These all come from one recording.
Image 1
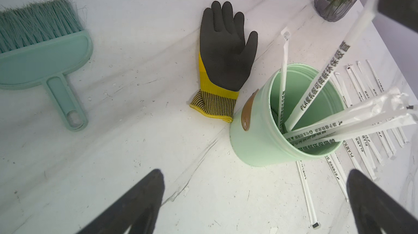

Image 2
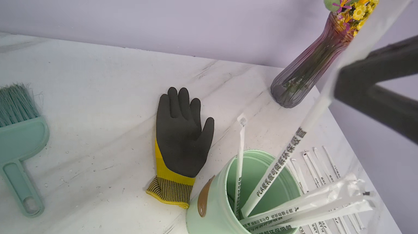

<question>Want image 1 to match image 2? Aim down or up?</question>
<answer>up</answer>
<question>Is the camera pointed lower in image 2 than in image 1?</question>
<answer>no</answer>
